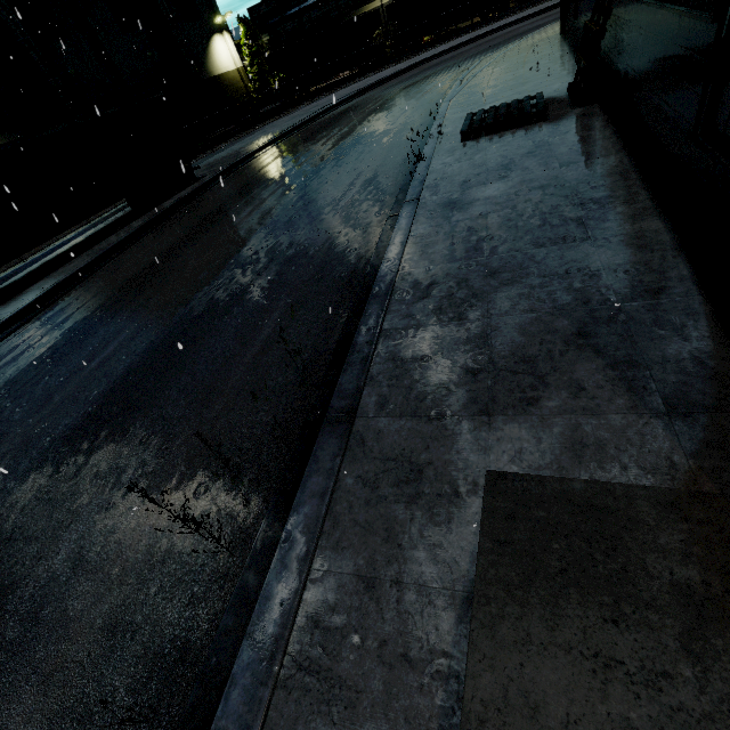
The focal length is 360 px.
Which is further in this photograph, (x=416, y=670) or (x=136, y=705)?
(x=136, y=705)

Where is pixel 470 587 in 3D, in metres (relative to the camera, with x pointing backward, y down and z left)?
(-2.28, 1.39, -0.66)

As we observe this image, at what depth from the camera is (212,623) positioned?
2.86m

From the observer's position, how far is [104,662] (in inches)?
114

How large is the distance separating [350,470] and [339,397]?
90 cm

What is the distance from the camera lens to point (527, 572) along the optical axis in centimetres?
215

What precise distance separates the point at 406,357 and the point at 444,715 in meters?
2.85

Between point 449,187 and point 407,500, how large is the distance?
6565 mm

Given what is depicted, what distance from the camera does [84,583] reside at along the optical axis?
3486 mm

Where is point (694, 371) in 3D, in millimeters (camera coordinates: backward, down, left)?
(-2869, 49, -2587)

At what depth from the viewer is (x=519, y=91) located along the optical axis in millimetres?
11398

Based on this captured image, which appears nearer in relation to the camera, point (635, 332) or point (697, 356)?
point (697, 356)

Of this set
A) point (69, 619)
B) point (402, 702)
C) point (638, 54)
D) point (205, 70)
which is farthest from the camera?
point (205, 70)

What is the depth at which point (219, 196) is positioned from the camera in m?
15.3

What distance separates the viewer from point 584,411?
291 centimetres

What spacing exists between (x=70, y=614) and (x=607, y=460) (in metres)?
4.71

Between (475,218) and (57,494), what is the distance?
7066 mm

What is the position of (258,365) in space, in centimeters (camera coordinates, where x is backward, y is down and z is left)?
(-527, 1, 154)

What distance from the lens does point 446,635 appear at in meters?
2.14

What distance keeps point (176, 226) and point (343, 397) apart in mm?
13245

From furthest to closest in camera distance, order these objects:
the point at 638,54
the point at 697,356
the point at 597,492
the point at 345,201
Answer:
1. the point at 345,201
2. the point at 638,54
3. the point at 697,356
4. the point at 597,492

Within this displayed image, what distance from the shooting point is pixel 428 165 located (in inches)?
342

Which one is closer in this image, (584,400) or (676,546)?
(676,546)
